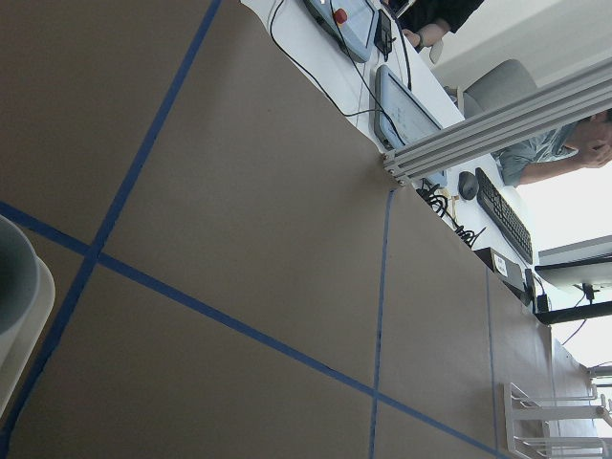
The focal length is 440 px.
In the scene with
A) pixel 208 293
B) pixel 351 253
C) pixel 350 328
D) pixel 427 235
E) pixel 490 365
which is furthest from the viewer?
pixel 490 365

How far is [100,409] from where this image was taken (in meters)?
0.33

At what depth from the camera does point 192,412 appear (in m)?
0.39

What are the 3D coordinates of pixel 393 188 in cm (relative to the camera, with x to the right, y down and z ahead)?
(15.2, -7.5, 77.6)

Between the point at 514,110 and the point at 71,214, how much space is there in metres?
0.57

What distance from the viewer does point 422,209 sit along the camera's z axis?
84.5 cm

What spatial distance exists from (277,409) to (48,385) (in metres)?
0.22

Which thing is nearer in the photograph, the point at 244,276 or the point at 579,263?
the point at 244,276

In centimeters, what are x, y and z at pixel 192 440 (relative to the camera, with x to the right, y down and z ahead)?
(-9.7, 17.9, 38.1)

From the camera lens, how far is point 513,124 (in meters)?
0.64

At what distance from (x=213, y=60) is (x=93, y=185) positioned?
0.765ft

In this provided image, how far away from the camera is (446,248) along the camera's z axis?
88.2cm

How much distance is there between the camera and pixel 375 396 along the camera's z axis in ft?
1.92

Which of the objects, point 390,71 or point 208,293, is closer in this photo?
point 208,293

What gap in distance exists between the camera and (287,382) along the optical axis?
0.48 metres

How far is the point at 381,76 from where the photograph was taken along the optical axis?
1.06 m

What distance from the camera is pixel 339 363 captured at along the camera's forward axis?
0.55 metres

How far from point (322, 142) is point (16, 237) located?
46.2 cm

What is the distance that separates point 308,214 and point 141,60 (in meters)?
0.26

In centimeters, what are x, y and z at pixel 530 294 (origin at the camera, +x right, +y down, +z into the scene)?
(71.5, 19.8, 142.0)

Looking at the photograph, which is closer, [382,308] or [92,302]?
[92,302]

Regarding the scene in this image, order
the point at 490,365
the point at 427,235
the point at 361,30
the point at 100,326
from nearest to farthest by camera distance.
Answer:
the point at 100,326 → the point at 427,235 → the point at 490,365 → the point at 361,30

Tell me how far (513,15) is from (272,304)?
2616 mm
